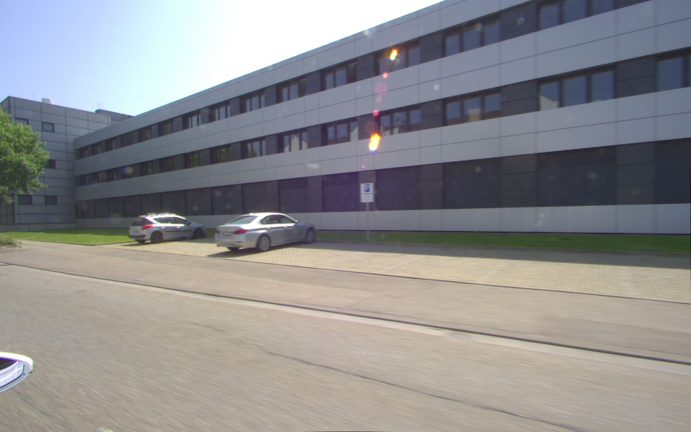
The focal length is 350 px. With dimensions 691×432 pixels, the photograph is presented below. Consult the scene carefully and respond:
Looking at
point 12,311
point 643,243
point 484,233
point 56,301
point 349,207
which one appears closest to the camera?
point 12,311

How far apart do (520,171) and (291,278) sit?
12.1 m

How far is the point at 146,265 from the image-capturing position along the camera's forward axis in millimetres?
11542

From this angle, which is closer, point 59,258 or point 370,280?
point 370,280

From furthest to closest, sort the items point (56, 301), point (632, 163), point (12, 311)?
point (632, 163) → point (56, 301) → point (12, 311)

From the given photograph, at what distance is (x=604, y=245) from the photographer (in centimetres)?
1098

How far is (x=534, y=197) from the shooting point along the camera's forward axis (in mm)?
15581

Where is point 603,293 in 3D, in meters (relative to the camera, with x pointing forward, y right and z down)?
(6.28, 4.57, 1.22)

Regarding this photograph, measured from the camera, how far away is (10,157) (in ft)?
85.7

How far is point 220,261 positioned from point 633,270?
448 inches

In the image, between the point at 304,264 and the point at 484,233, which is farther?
the point at 484,233

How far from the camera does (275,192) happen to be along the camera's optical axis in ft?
82.0

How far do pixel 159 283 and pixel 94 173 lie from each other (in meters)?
44.0

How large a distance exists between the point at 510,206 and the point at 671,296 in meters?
10.5

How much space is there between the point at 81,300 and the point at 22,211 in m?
49.0

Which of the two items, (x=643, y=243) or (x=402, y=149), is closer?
(x=643, y=243)

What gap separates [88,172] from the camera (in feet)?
144

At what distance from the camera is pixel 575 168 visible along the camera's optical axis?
48.4 ft

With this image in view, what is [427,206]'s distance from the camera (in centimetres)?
1845

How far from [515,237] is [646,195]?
16.0 ft

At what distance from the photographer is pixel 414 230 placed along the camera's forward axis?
18737 millimetres

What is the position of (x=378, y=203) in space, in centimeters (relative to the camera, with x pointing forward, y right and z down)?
(2024, 185, -104)

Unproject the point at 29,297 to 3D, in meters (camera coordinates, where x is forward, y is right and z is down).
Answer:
(7.15, -6.40, 1.47)
